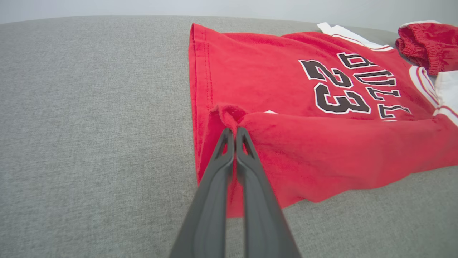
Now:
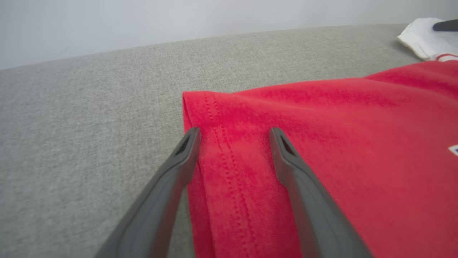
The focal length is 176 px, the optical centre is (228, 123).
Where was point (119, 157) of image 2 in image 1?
[162, 46]
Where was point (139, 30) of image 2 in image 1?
[164, 9]
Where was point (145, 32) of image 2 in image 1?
[168, 11]
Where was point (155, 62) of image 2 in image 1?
[177, 20]
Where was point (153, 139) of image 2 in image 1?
[175, 43]
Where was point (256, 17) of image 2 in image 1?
[246, 11]
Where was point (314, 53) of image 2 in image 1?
[263, 28]
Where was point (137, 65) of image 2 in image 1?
[168, 20]
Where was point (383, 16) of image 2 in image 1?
[346, 23]
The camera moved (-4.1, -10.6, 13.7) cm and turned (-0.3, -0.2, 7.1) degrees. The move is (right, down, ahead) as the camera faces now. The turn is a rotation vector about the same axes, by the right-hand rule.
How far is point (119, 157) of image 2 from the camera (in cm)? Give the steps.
Match in image 1: (162, 46)
Lens distortion: small
Corrected for the turn = (162, 46) rotated by (0.3, 0.2, -7.1) degrees = (153, 54)
Disparity in y = 54 − 157 = -103 px
Pixels from centre = 54 − 123 = -69 px
Depth = (focal length × move down − pixels from centre × move ahead) / disparity = (176 × (-10.6) − (-69) × 13.7) / (-103) = (-1865.6 − (-945.3)) / (-103) = -920.3 / (-103) = 8.9 cm
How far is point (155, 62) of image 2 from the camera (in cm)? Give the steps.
Match in image 1: (177, 20)
Lens distortion: small
Corrected for the turn = (177, 20) rotated by (0.3, 0.2, -7.1) degrees = (165, 26)
Disparity in y = 26 − 62 = -36 px
Pixels from centre = 26 − 123 = -97 px
Depth = (focal length × move down − pixels from centre × move ahead) / disparity = (176 × (-10.6) − (-97) × 13.7) / (-36) = (-1865.6 − (-1328.9)) / (-36) = -536.7 / (-36) = 14.9 cm
